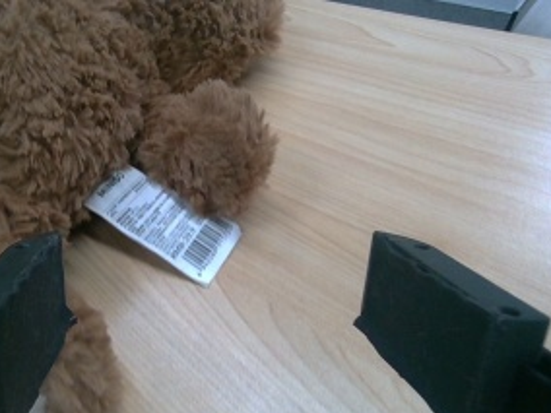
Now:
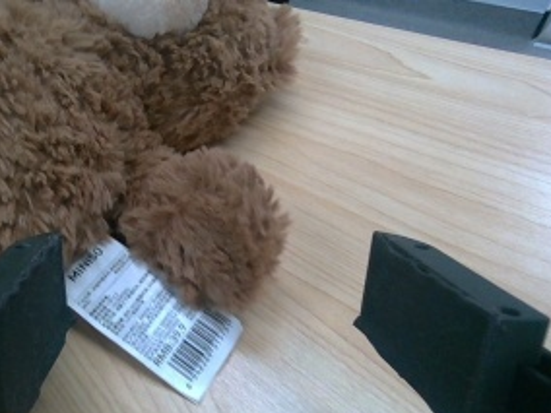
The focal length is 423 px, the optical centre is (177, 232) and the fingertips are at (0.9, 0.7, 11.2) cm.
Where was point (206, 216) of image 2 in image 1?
[212, 131]
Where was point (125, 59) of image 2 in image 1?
[142, 19]
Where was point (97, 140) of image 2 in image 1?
[122, 81]
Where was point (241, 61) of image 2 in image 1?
[235, 24]
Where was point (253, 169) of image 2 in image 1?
[249, 96]
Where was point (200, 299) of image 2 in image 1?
[207, 208]
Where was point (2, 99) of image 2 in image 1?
[53, 38]
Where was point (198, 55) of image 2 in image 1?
[201, 16]
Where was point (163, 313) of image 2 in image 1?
[177, 220]
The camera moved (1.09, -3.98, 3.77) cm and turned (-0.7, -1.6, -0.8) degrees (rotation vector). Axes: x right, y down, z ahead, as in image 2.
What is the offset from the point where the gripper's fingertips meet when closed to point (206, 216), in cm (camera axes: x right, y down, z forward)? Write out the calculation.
Match in image 1: (212, 131)
Lens distortion: small
With the camera's turn undone = (212, 131) rotated by (0.7, 1.6, 0.8) degrees = (225, 126)
Parallax in y = 126 - 216 = -90 px
Pixels from centre = 126 - 232 = -106 px
Depth = (focal length * move down - pixels from centre * move ahead) / parallax = (423 * (-3.98) - (-106) * 3.77) / (-90) = (-1683.54 - (-399.62)) / (-90) = -1283.92 / (-90) = 14.3 cm
Right of the camera = (x - centre x) * depth / focal length = (206 - 177) * 14.3 / 423 = 1.0 cm
Down from the camera = (y - centre y) * depth / focal length = (216 - 232) * 14.3 / 423 = -0.5 cm
Offset = (right, down, depth) - fingertips = (1.0, -0.5, 14.3) - (0.9, 0.7, 11.2) = (0.1, -1.2, 3.1) cm
Would closing now pinch that exact spot? no
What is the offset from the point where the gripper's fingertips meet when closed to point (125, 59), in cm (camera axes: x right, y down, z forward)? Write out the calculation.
Match in image 1: (142, 19)
Lens distortion: small
With the camera's turn undone = (142, 19) rotated by (0.7, 1.6, 0.8) degrees = (157, 12)
Parallax in y = 12 - 59 = -47 px
Pixels from centre = 12 - 232 = -220 px
Depth = (focal length * move down - pixels from centre * move ahead) / parallax = (423 * (-3.98) - (-220) * 3.77) / (-47) = (-1683.54 - (-829.4)) / (-47) = -854.14 / (-47) = 18.2 cm
Right of the camera = (x - centre x) * depth / focal length = (125 - 177) * 18.2 / 423 = -2.2 cm
Down from the camera = (y - centre y) * depth / focal length = (59 - 232) * 18.2 / 423 = -7.4 cm
Offset = (right, down, depth) - fingertips = (-2.2, -7.4, 18.2) - (0.9, 0.7, 11.2) = (-3.1, -8.1, 7.0) cm
Would closing now pinch that exact spot? no
